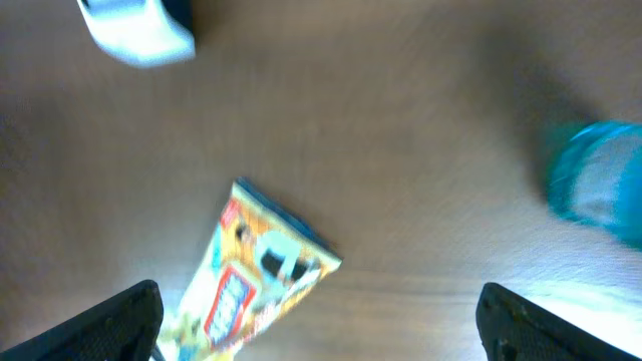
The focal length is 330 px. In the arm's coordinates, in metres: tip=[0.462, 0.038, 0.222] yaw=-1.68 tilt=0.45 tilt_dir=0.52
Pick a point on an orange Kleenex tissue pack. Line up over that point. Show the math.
Orange Kleenex tissue pack: at (268, 259)
Spot straight below the gripper: (384, 199)
Offset right in the image: about -0.105 m
Offset up in the image: about -0.058 m
Image right, in the arm's axes = (cos(yaw), sin(yaw)) = (cos(-1.68), sin(-1.68)) = (-0.109, -0.994)
Image up, in the arm's axes = (-sin(yaw), cos(yaw)) = (0.994, -0.109)
Move = offset right * image right + offset up * image up = -0.105 * (-0.109, -0.994) + (-0.058) * (0.994, -0.109) = (-0.046, 0.111) m
Goal = tip + move = (0.462, 0.038) + (-0.046, 0.111) = (0.416, 0.149) m
Distance to move = sqrt((-0.046)^2 + 0.111^2) = 0.120 m
Lined up before the move (within 0.02 m)? 0.120 >= 0.02, so no
